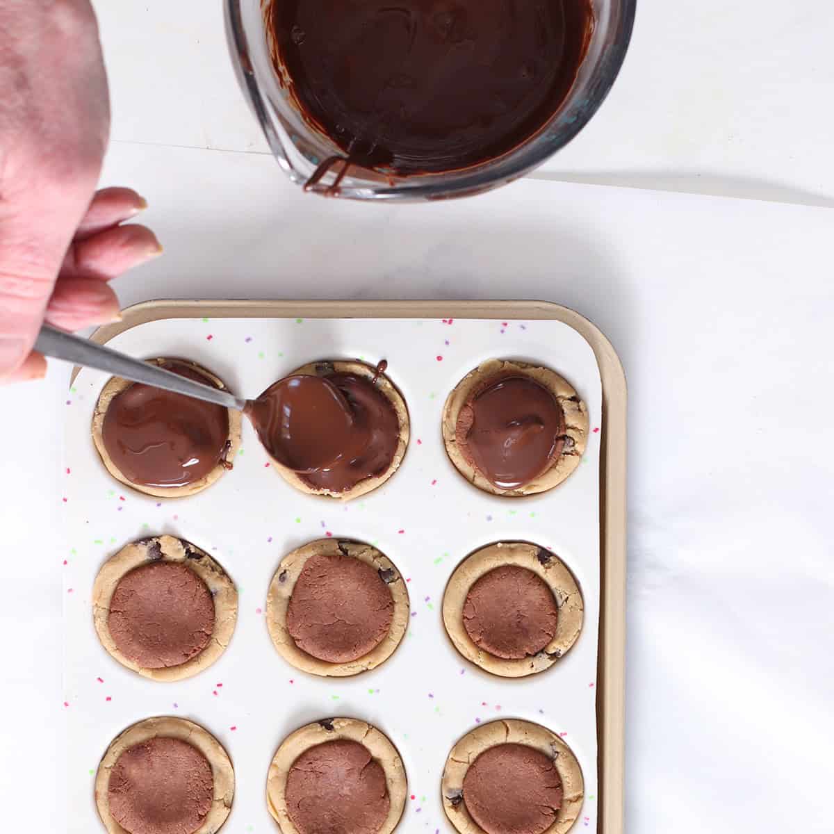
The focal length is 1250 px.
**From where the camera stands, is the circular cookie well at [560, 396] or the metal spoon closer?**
metal spoon

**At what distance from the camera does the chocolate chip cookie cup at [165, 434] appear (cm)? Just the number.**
43.3

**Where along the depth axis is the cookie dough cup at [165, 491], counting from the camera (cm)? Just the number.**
43.9

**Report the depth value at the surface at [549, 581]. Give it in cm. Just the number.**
44.5

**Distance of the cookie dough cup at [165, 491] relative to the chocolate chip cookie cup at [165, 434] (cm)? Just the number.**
2.1

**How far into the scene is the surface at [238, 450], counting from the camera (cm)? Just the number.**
44.2

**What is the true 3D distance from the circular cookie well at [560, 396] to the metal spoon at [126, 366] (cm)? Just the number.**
15.5

